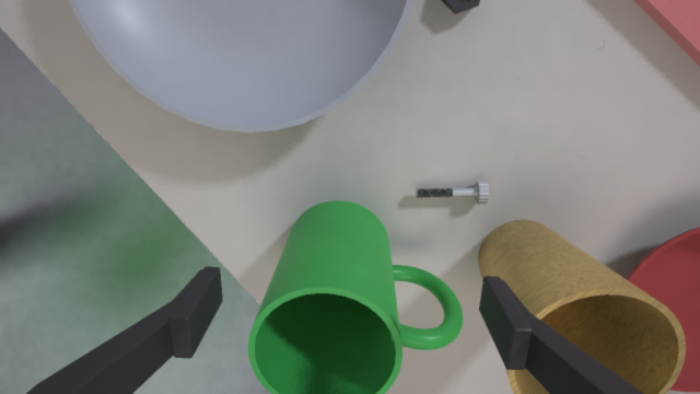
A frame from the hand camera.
Prompt: For alignment with the cup seen at 588,322, how should the TCP move across and up or down in its own frame?
1. 14 centimetres right, 7 centimetres up
2. 14 centimetres right, 7 centimetres down
3. 14 centimetres left, 7 centimetres down
4. 14 centimetres left, 7 centimetres up
Response: 2. 14 centimetres right, 7 centimetres down

Prompt: For alignment with the mug seen at 335,325, how should the TCP move across and up or down in its own frame?
1. 1 centimetre left, 8 centimetres up
2. 1 centimetre left, 8 centimetres down
Response: 2. 1 centimetre left, 8 centimetres down

Prompt: For alignment with the point at 518,175, how should the TCP move across and up or down in its own frame?
1. 10 centimetres left, 1 centimetre up
2. 10 centimetres right, 1 centimetre up
Response: 2. 10 centimetres right, 1 centimetre up

Prompt: For alignment with the point at 668,384, how should the TCP move across and up or down in its own frame?
1. 14 centimetres left, 6 centimetres down
2. 14 centimetres left, 6 centimetres up
3. 14 centimetres right, 6 centimetres up
4. 14 centimetres right, 6 centimetres down
Response: 4. 14 centimetres right, 6 centimetres down

Prompt: The point at 549,268 is on the left or the right of the end effector?
1. left
2. right
Response: 2. right

Prompt: Tell me how much farther the gripper must advance to line up with the mug seen at 335,325.
1. 9 centimetres
2. 18 centimetres
Response: 1. 9 centimetres

